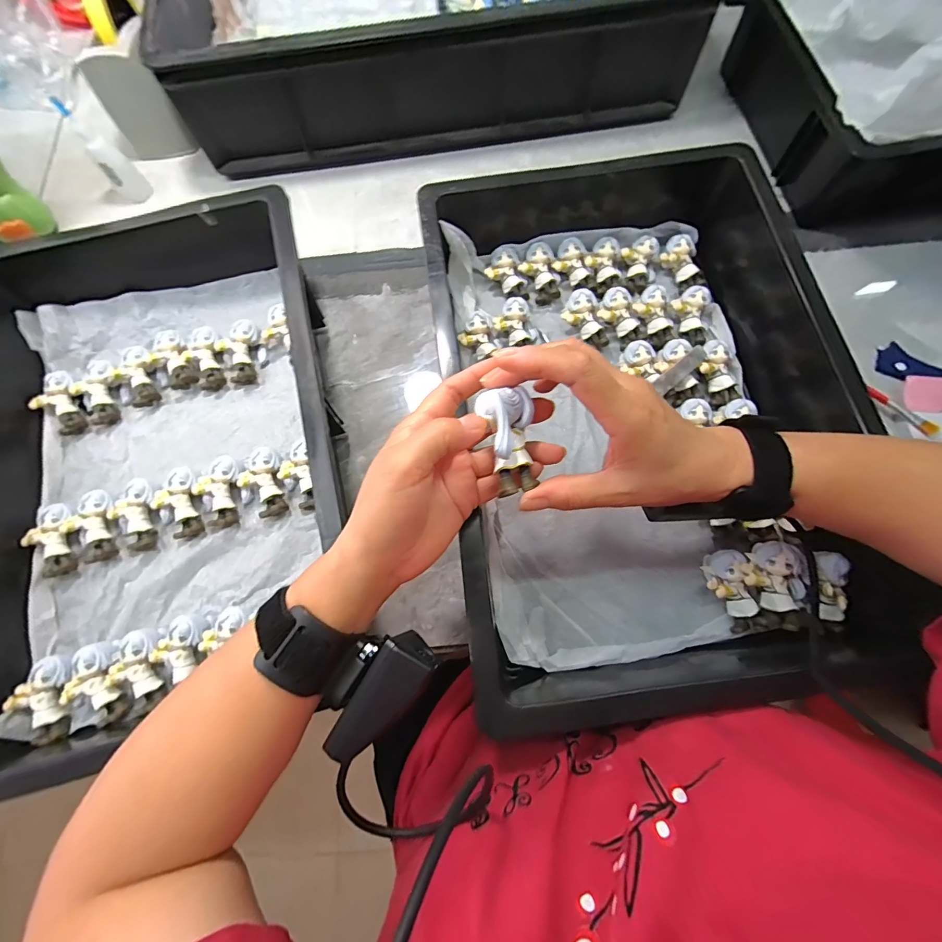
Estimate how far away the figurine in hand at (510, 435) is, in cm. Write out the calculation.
Edge pixels: (499, 388), (525, 491)
Physical size ≈ 6.0 cm
Size in pixels = √((525 − 499)² + (491 − 388)²) = 106 px
Focal length ≈ 410 px
Depth = focal length × physical size ÷ size in pixels = 410 × 6.0 ÷ 106 = 23.2 cm
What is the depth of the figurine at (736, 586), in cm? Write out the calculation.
Edge pixels: (719, 550), (752, 631)
Physical size ≈ 6.9 cm
Size in pixels = √((752 − 719)² + (631 − 550)²) = 87 px
Depth = focal length × physical size ÷ size in pixels = 410 × 6.9 ÷ 87 = 32.5 cm
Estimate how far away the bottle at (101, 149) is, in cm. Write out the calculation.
Edge pixels: (53, 95), (145, 202)
Physical size ≈ 15.7 cm
Size in pixels = √((145 − 53)² + (202 − 95)²) = 141 px
Depth = focal length × physical size ÷ size in pixels = 410 × 15.7 ÷ 141 = 45.7 cm
